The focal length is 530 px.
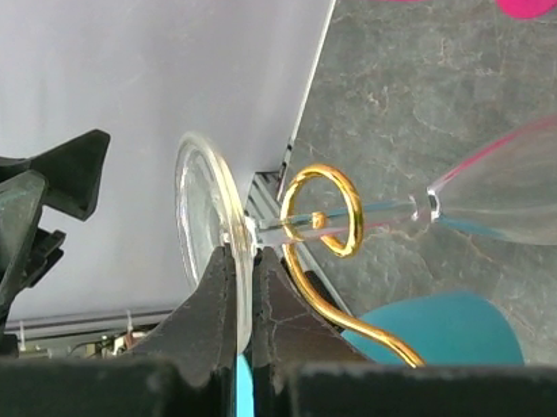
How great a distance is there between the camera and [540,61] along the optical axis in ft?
1.322

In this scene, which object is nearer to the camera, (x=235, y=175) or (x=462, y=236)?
(x=462, y=236)

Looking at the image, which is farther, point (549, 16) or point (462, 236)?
point (462, 236)

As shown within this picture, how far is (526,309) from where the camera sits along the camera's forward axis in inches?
16.59

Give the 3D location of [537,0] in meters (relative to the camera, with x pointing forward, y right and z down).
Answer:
(0.401, 0.194, -0.156)

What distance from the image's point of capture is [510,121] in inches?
16.88

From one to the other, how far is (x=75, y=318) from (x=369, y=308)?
52.7 centimetres

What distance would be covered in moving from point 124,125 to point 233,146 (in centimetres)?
17.2

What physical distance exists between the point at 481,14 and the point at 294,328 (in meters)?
0.436

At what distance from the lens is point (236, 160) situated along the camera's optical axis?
0.824m

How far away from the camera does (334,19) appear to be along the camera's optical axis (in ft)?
2.113

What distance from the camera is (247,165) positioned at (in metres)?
0.841

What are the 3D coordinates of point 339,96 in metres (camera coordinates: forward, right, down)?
(0.638, 0.073, -0.134)

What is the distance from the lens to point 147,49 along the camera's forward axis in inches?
26.07

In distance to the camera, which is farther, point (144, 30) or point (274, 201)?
point (274, 201)

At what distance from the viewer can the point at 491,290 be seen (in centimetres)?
45.0

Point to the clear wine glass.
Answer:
(553, 195)

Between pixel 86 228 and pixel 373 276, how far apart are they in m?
0.442
